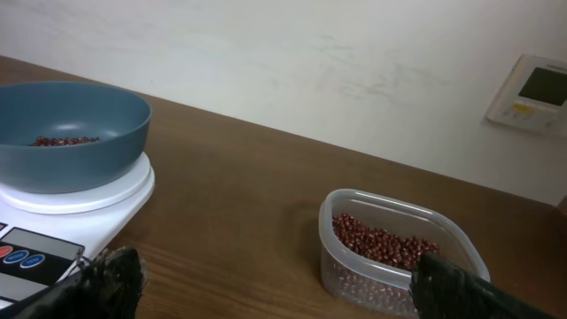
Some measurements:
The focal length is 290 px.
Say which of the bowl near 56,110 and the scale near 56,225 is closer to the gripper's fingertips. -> the scale
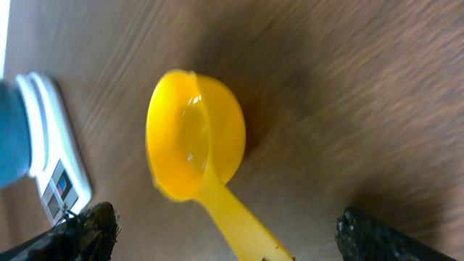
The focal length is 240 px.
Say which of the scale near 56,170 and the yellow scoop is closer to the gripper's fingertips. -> the yellow scoop
